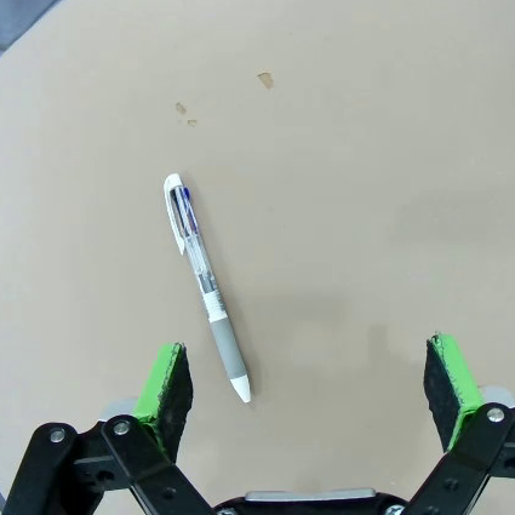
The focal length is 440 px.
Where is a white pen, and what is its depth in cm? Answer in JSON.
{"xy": [206, 285], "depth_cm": 24.6}
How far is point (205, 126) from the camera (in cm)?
26.5
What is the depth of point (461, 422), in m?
0.11
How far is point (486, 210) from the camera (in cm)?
23.6
